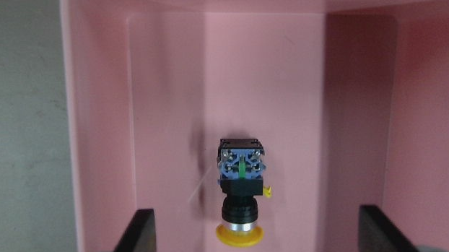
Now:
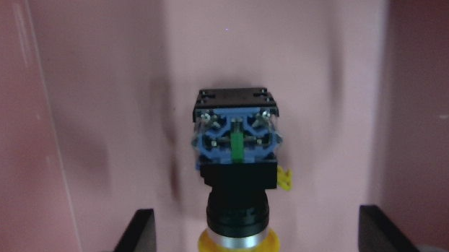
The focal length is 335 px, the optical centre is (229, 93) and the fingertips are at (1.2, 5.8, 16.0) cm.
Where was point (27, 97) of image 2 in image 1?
[126, 142]
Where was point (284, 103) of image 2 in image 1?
[267, 148]
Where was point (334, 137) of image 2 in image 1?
[296, 169]
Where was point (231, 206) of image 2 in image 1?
[237, 204]
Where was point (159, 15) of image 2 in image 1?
[201, 98]
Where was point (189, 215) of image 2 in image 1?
[209, 219]
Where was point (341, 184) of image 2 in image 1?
[301, 199]
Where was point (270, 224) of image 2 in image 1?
[258, 221]
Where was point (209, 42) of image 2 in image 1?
[227, 113]
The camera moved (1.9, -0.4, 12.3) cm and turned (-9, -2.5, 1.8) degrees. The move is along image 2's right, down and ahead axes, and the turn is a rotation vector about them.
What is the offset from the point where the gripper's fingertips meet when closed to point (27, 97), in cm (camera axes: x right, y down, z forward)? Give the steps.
In image 1: (126, 142)
Lens distortion: small
Corrected for the turn = (126, 142) rotated by (9, 2.5, -1.8) degrees = (144, 92)
Parallax in x = 144 - 27 = 117 px
Pixels from centre = 144 - 229 = -85 px
Depth = (focal length × move right - pixels from centre × move ahead) / parallax = (335 × 1.9 - (-85) × 12.3) / 117 = (636.5 - (-1045.5)) / 117 = 1682 / 117 = 14.4 cm
Right of the camera = (x - centre x) × depth / focal length = (27 - 229) × 14.4 / 335 = -8.7 cm
Down from the camera = (y - centre y) × depth / focal length = (97 - 93) × 14.4 / 335 = 0.2 cm
Offset = (right, down, depth) - fingertips = (-8.7, 0.2, 14.4) - (1.2, 5.8, 16.0) = (-9.9, -5.6, -1.6) cm
Between the fingers? no
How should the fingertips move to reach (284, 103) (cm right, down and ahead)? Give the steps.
In image 1: (267, 148)
Lens distortion: small
Corrected for the turn = (267, 148) rotated by (9, 2.5, -1.8) degrees = (282, 94)
Parallax in y = 94 - 103 = -9 px, too small to triangulate
Estimated depth ≈ 16.1 cm
Right of the camera = (x - centre x) × depth / focal length = (284 - 229) × 16.1 / 335 = 2.6 cm
Down from the camera = (y - centre y) × depth / focal length = (103 - 93) × 16.1 / 335 = 0.5 cm
Offset = (right, down, depth) - fingertips = (2.6, 0.5, 16.1) - (1.2, 5.8, 16.0) = (1.4, -5.3, 0.1) cm
Between the fingers? no
